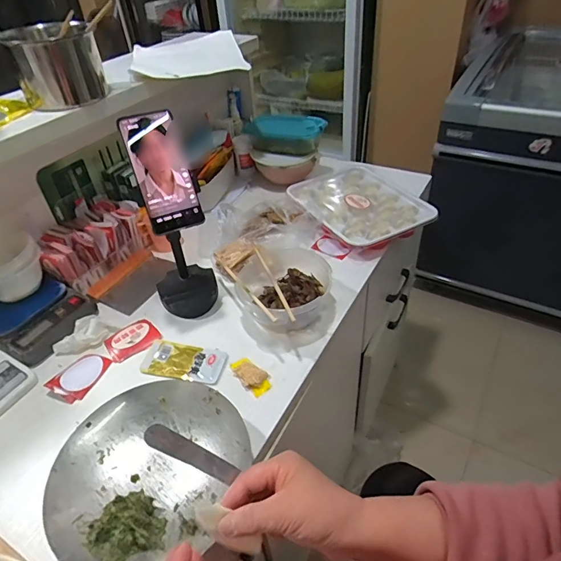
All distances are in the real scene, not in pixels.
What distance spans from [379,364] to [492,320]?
623 millimetres

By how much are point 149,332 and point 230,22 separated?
61.77 inches

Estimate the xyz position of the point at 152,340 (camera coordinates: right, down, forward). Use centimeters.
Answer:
(-20.3, 9.6, 66.2)

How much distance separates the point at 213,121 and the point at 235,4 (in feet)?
3.072

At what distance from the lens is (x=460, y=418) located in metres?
1.818

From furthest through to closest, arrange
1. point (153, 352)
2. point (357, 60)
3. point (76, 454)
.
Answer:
1. point (357, 60)
2. point (153, 352)
3. point (76, 454)

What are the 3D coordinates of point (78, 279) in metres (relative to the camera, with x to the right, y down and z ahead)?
(-0.364, -0.003, 0.750)

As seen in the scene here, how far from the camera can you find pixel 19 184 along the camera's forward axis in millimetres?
719

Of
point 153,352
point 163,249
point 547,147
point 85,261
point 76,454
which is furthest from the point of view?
point 547,147

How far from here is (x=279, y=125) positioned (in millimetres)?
989

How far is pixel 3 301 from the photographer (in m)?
0.702

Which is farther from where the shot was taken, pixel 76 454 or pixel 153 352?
pixel 153 352

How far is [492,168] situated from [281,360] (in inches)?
49.98

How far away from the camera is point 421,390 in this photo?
1748 millimetres

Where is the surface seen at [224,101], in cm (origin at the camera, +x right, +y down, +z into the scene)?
(-15.3, -48.7, 113.5)

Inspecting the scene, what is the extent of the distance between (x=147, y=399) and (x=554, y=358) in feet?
5.653

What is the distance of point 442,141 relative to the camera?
4.650 feet

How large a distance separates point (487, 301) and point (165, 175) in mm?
1609

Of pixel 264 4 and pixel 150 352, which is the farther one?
pixel 264 4

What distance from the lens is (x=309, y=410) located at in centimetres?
138.8

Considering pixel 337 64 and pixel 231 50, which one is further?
pixel 337 64

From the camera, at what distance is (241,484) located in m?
0.367

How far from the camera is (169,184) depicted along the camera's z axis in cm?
57.4
